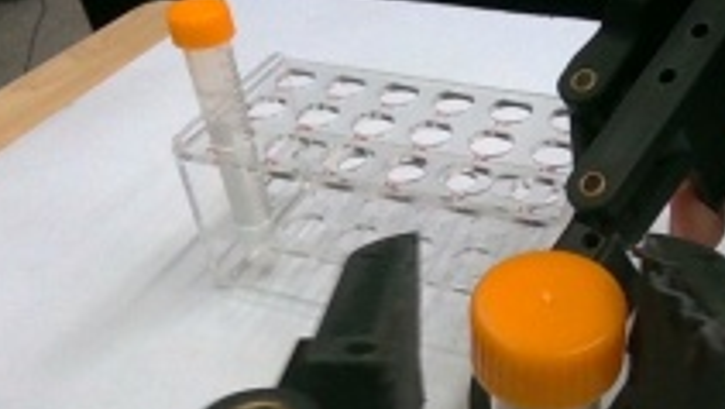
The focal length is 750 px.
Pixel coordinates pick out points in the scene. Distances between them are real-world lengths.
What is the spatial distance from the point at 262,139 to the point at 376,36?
0.25m

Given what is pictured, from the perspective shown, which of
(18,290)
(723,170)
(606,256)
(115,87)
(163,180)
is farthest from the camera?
(115,87)

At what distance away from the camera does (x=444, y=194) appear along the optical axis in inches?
10.09

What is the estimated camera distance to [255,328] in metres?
0.31

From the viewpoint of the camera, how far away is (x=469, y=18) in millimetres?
530

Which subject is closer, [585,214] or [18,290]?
[585,214]

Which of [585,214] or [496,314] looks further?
[585,214]

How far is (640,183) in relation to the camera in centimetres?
13.0

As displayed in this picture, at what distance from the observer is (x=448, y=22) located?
0.53 meters

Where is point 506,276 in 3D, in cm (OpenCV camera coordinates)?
(2.0, 1.0, 10.1)

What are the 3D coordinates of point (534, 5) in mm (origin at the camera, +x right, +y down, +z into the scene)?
(236, -270, 1022)

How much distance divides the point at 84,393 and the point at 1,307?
2.89 inches

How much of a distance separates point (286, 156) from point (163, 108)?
21.2 centimetres

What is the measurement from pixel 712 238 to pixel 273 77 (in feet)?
0.70

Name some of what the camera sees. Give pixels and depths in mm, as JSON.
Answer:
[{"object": "orange cap", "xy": [551, 328], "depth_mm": 94}]

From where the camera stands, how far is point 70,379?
0.990 ft

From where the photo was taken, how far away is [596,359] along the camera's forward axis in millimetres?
91

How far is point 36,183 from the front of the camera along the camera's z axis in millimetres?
421
